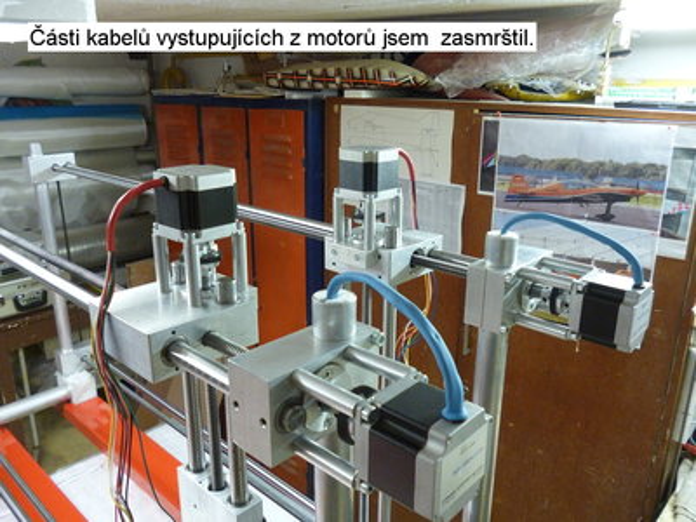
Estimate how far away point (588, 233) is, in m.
0.504
